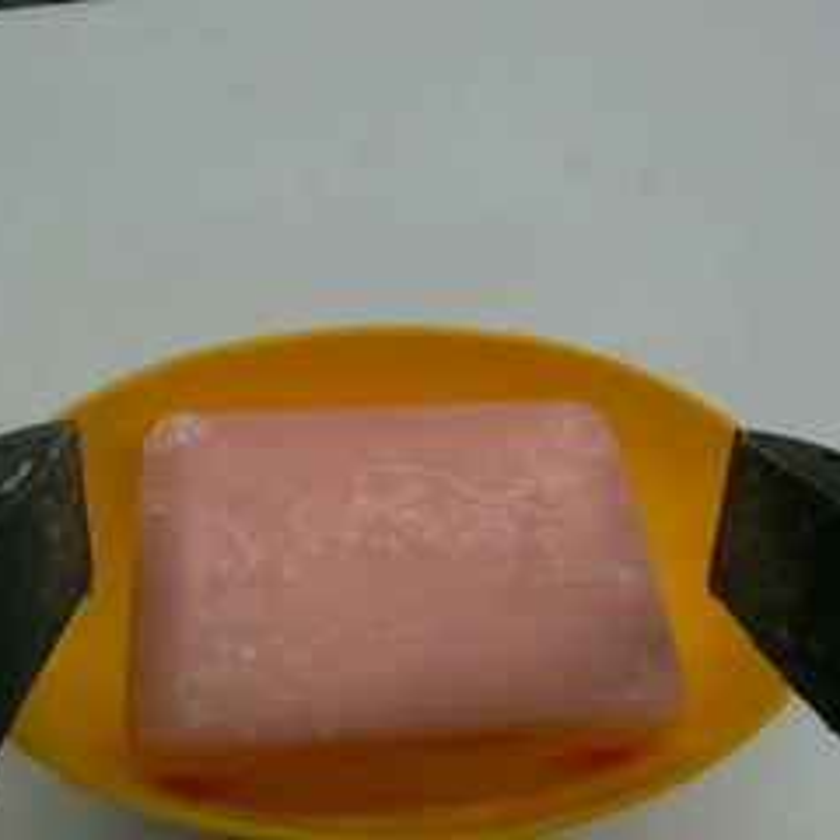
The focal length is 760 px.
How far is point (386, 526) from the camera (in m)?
0.109
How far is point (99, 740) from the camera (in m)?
0.092
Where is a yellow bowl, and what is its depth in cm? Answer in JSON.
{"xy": [358, 365], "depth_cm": 12.9}
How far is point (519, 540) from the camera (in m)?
0.108
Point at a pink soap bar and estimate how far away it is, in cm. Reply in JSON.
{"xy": [400, 586], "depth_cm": 10.4}
